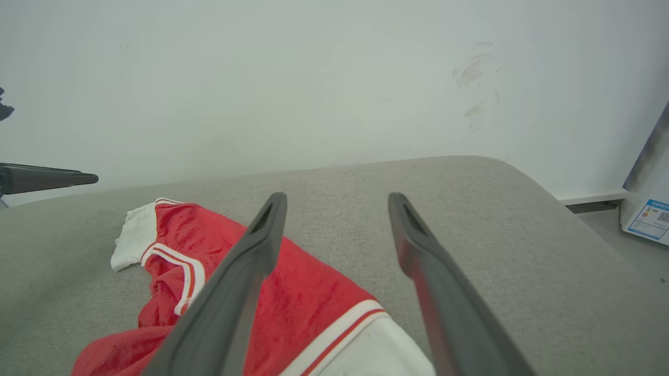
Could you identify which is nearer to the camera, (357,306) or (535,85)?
(357,306)

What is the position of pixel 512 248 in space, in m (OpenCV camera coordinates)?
(0.200, 0.071, 0.278)

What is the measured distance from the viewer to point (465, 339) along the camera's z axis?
0.057 metres

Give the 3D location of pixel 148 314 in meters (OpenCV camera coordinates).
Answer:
(-0.149, 0.105, 0.199)

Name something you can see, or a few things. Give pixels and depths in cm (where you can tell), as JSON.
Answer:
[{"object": "garment", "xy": [313, 293], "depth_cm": 21.5}, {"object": "white labelled box", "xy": [648, 219]}, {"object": "pale wall", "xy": [313, 79], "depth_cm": 55.5}]

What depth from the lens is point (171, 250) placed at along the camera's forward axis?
276mm

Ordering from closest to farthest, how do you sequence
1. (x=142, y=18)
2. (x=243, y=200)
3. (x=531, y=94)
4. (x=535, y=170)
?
(x=243, y=200) → (x=142, y=18) → (x=531, y=94) → (x=535, y=170)

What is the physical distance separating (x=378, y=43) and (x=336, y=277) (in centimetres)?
48.4

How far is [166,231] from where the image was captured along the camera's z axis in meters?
0.304

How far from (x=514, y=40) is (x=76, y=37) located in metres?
0.923

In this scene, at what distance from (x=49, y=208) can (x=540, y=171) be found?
1.147m

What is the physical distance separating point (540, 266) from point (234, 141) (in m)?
0.623

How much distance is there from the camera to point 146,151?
64.4 cm

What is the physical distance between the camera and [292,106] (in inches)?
23.09

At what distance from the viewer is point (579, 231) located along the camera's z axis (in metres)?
0.294

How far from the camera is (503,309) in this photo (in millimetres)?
223

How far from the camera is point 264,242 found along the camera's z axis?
0.081 meters

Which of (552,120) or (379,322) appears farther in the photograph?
(552,120)
